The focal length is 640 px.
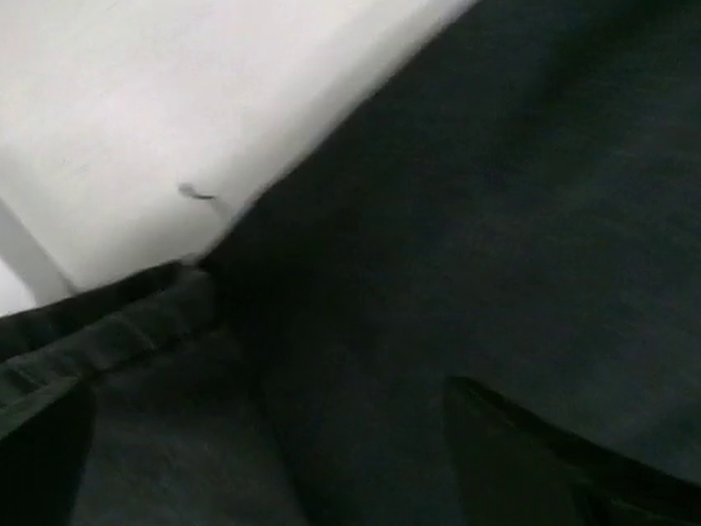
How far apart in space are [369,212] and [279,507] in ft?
0.305

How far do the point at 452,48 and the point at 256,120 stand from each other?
0.055 metres

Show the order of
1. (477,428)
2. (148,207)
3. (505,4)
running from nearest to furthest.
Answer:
(477,428)
(505,4)
(148,207)

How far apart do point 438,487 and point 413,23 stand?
0.135 m

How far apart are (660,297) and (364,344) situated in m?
0.080

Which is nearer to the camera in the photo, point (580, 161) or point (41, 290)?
point (580, 161)

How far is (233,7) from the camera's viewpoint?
0.562 ft

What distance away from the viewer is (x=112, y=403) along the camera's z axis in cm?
17.2

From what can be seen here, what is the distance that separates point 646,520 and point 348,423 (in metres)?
0.137

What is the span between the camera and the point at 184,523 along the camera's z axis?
0.190 metres

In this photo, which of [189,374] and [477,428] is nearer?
[477,428]

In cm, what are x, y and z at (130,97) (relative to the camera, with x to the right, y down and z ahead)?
(-6.4, -4.8, 18.4)

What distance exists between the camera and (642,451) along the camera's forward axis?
7.28 inches

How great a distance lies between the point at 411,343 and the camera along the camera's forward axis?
18.7cm

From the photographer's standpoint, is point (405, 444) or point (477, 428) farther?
point (405, 444)

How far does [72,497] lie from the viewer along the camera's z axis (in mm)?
129

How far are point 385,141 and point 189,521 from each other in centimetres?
12.8

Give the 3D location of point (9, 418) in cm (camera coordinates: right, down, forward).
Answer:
(-6.1, 2.8, 10.8)

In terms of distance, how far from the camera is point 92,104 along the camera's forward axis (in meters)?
0.186

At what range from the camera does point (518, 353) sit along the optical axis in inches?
7.19

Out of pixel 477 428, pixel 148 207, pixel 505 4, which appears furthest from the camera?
pixel 148 207

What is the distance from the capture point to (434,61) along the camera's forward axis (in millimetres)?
168

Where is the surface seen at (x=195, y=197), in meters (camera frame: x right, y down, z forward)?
(-0.047, -0.020, 0.193)
